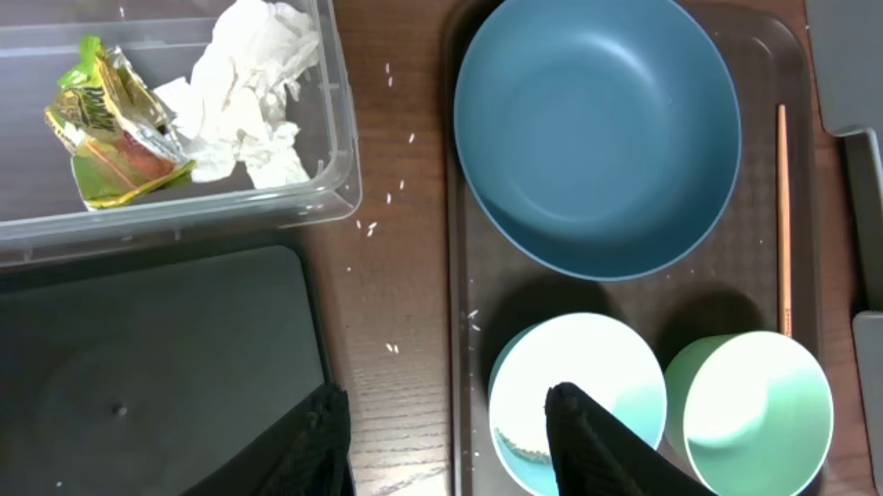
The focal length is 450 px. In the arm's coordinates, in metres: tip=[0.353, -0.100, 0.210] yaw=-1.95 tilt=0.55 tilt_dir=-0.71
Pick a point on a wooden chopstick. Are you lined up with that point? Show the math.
Wooden chopstick: at (782, 301)
Spot straight below the gripper: (381, 316)
Error right in the image ~ 0.319 m
Error up in the image ~ 0.012 m
Image right, in the arm's axes = (cos(yaw), sin(yaw)) = (cos(-1.95), sin(-1.95)) = (-0.370, -0.929)
Image up, in the arm's axes = (-sin(yaw), cos(yaw)) = (0.929, -0.370)
Move = error right * image right + error up * image up = 0.319 * (-0.370, -0.929) + 0.012 * (0.929, -0.370) = (-0.107, -0.301) m
Goal = tip + move = (0.353, -0.100) + (-0.107, -0.301) = (0.246, -0.401) m
Length of the move = sqrt((-0.107)**2 + (-0.301)**2) = 0.319 m
Lined up (within 0.02 m)? 0.319 >= 0.02, so no
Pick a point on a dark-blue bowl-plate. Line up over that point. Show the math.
Dark-blue bowl-plate: at (599, 128)
Spot straight below the gripper: (381, 316)
Error right in the image ~ 0.157 m
Error up in the image ~ 0.140 m
Image right, in the arm's axes = (cos(yaw), sin(yaw)) = (cos(-1.95), sin(-1.95)) = (-0.370, -0.929)
Image up, in the arm's axes = (-sin(yaw), cos(yaw)) = (0.929, -0.370)
Move = error right * image right + error up * image up = 0.157 * (-0.370, -0.929) + 0.140 * (0.929, -0.370) = (0.072, -0.198) m
Goal = tip + move = (0.353, -0.100) + (0.072, -0.198) = (0.425, -0.298) m
Length of the move = sqrt(0.072**2 + (-0.198)**2) = 0.211 m
Lined up already (within 0.02 m)? 0.211 >= 0.02, so no
